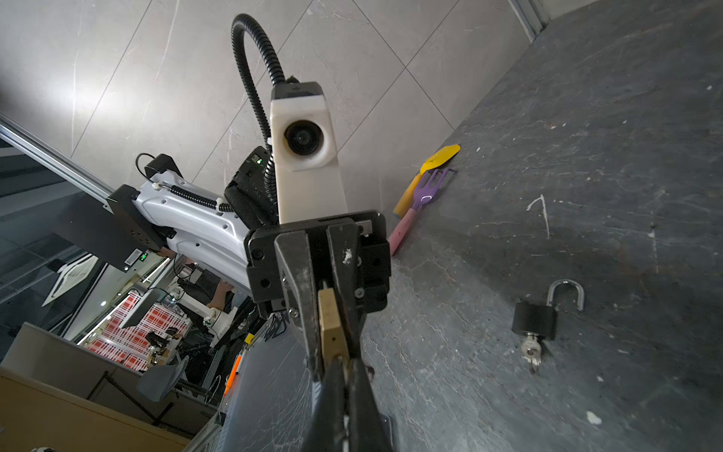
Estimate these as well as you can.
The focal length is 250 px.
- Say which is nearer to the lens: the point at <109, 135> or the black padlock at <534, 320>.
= black padlock at <534, 320>
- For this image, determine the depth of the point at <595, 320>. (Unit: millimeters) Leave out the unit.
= 214
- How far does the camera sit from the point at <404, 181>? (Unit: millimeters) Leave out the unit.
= 750
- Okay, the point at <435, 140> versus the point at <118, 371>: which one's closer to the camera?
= point at <435, 140>
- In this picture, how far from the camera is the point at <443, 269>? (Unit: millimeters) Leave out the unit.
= 385
